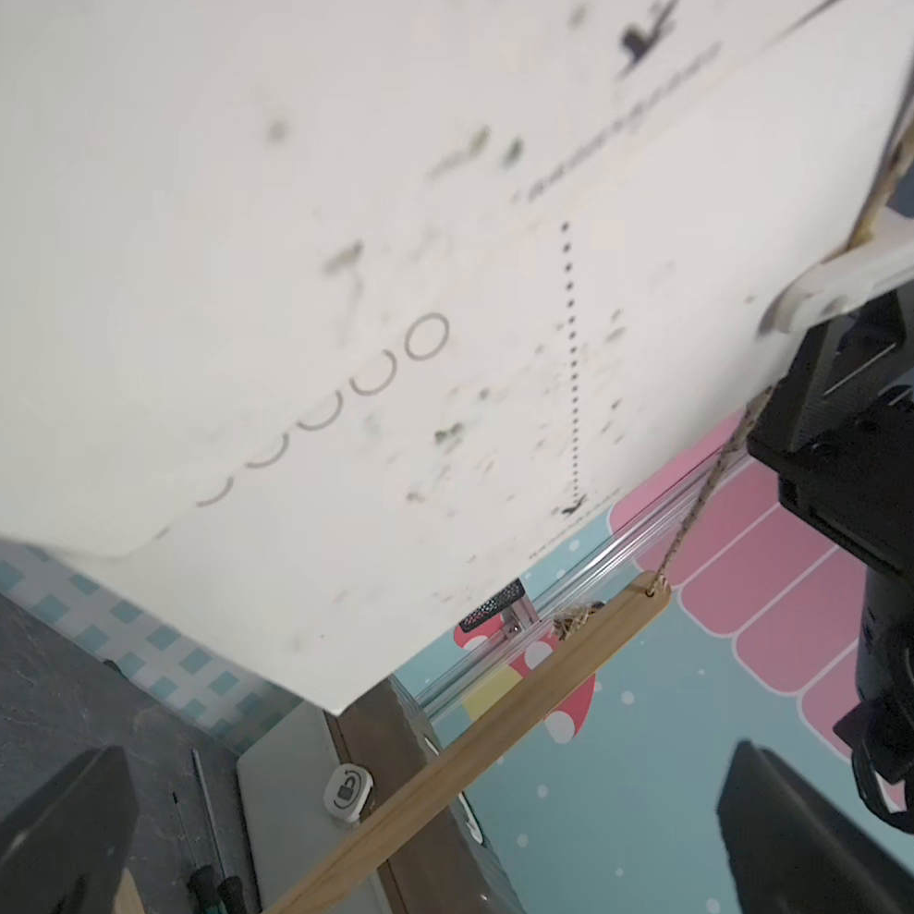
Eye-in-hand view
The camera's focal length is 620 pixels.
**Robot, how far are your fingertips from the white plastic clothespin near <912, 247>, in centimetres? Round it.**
14

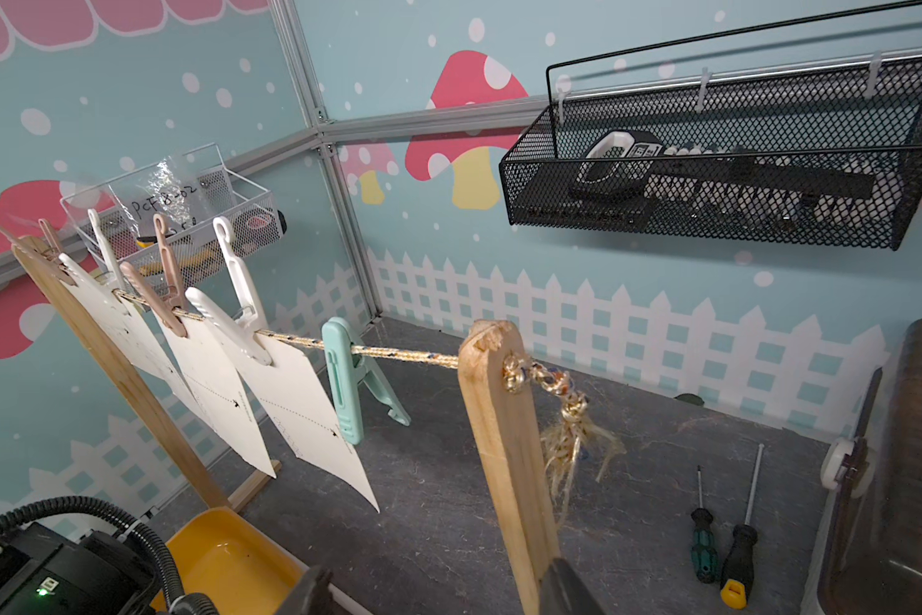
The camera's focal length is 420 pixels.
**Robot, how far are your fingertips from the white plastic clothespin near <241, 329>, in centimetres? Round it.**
18

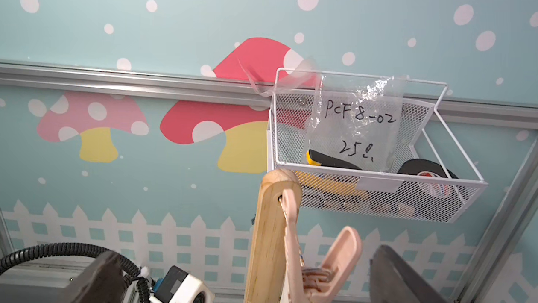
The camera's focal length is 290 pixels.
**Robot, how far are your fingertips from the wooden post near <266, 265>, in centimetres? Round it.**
14

